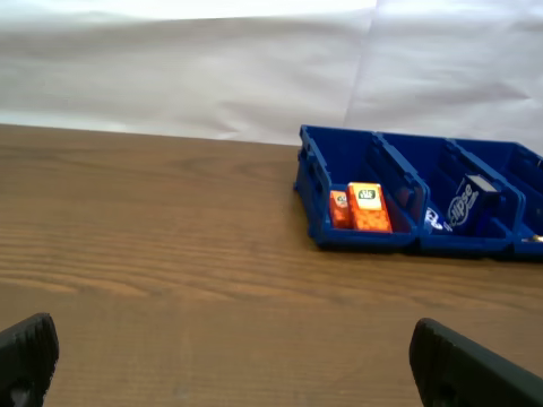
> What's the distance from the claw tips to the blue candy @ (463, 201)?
16.2 inches
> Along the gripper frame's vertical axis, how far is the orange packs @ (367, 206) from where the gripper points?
4.0 inches down
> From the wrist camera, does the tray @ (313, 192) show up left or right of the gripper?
Right
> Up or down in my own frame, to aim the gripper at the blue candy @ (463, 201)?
Down
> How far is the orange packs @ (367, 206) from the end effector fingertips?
12.9 inches
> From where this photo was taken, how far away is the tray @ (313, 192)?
15.6 inches
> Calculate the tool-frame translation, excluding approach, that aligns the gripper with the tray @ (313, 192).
3.0 inches right and 3.6 inches down
